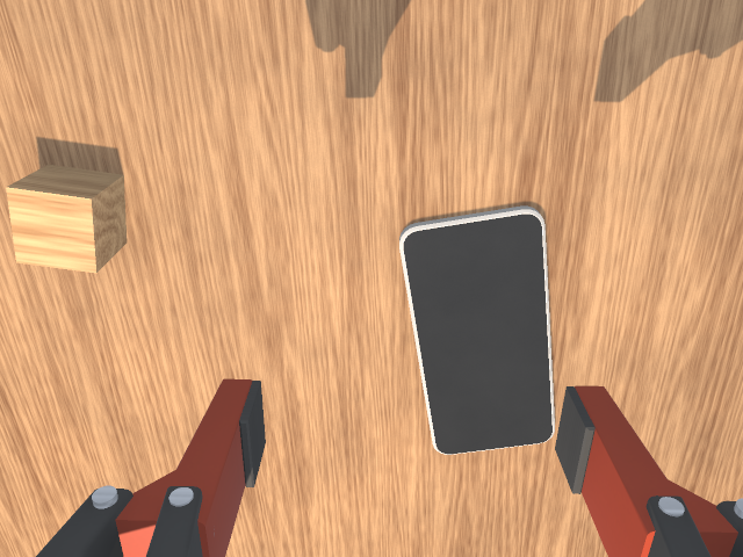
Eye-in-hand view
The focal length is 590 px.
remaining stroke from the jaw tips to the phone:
16 centimeters.
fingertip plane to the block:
13 centimeters.
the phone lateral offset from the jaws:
Right: 5 centimeters.
